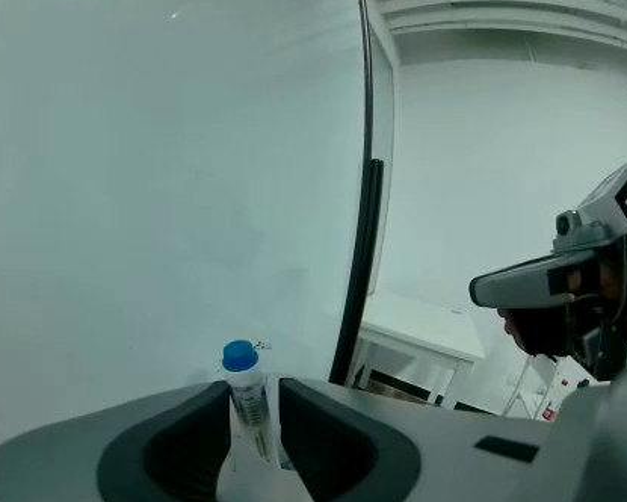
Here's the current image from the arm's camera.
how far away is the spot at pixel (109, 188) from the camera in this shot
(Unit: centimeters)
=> About 5.3 cm.
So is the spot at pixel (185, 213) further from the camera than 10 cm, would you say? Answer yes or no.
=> No.
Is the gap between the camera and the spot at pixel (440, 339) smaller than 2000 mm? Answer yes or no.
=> Yes.
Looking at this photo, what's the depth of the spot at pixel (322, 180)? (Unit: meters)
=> About 0.183 m.
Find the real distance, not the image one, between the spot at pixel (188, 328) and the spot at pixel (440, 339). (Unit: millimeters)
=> About 947 mm.
